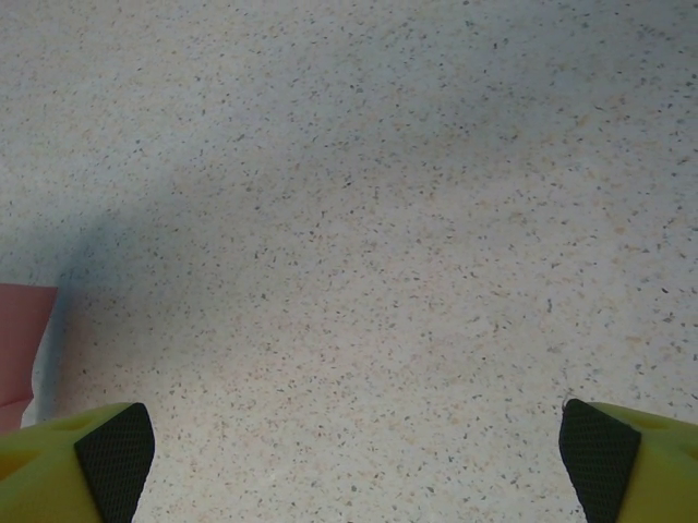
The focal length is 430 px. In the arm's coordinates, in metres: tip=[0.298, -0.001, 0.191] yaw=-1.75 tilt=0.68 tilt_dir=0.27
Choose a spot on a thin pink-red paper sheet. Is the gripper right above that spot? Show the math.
Thin pink-red paper sheet: pixel (25, 305)
Where the gripper would land: (454, 361)
Offset right in the image ≈ -0.336 m
Offset up in the image ≈ 0.042 m
Image right, in the arm's axes = (cos(yaw), sin(yaw)) = (cos(-1.75), sin(-1.75)) = (-0.178, -0.984)
Image up, in the arm's axes = (-sin(yaw), cos(yaw)) = (0.984, -0.178)
Move = offset right * image right + offset up * image up = -0.336 * (-0.178, -0.984) + 0.042 * (0.984, -0.178) = (0.101, 0.323) m
Target = tip + move = (0.298, -0.001) + (0.101, 0.323) = (0.399, 0.322) m
Length of the move = sqrt(0.101^2 + 0.323^2) = 0.338 m
Lined up (within 0.02 m)? 0.338 >= 0.02, so no
